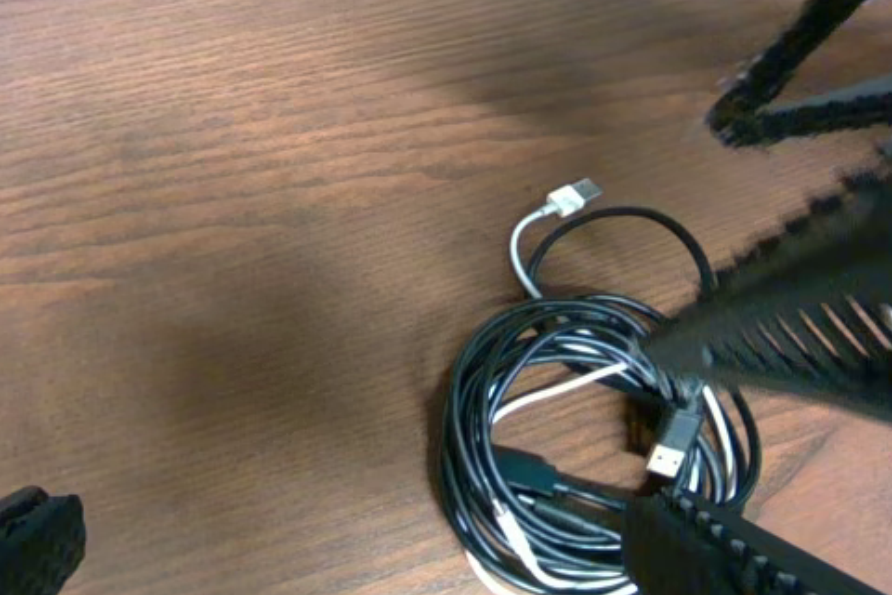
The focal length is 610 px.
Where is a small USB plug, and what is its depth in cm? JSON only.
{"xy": [681, 423], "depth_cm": 25.3}
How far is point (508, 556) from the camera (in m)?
0.24
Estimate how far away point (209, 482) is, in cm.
25.6
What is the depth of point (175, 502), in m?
0.25
